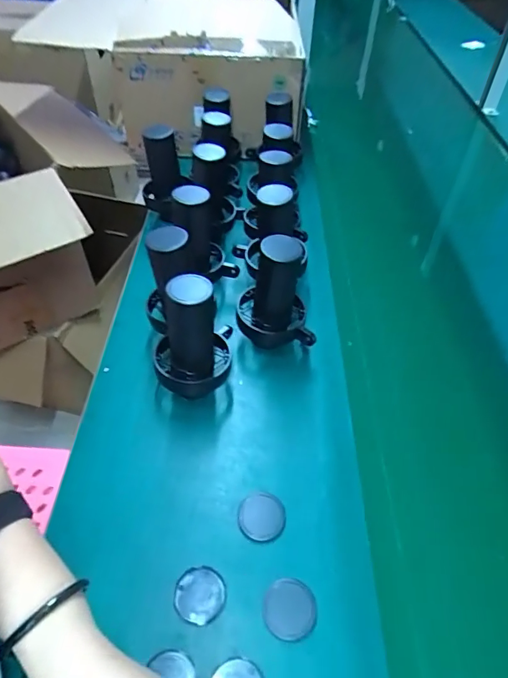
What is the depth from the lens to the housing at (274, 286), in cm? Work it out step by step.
Edge pixels: (267, 236), (280, 346)
Actual span across the view ≈ 14.8 cm
Apparent span = √((280 - 267)² + (346 - 236)²) = 111 px
Focal length ≈ 450 px
Distance = focal length × actual span / apparent span = 450 × 14.8 / 111 = 60.0 cm
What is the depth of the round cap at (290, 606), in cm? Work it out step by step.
Edge pixels: (289, 578), (289, 642)
Actual span across the view ≈ 6.1 cm
Apparent span = 642 - 578 = 64 px
Distance = focal length × actual span / apparent span = 450 × 6.1 / 64 = 42.9 cm
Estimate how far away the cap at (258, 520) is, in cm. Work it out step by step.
Edge pixels: (262, 492), (262, 543)
Actual span across the view ≈ 5.6 cm
Apparent span = 543 - 492 = 51 px
Distance = focal length × actual span / apparent span = 450 × 5.6 / 51 = 49.4 cm
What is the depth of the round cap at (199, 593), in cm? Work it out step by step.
Edge pixels: (199, 566), (199, 626)
Actual span across the view ≈ 5.9 cm
Apparent span = 626 - 566 = 60 px
Distance = focal length × actual span / apparent span = 450 × 5.9 / 60 = 44.2 cm
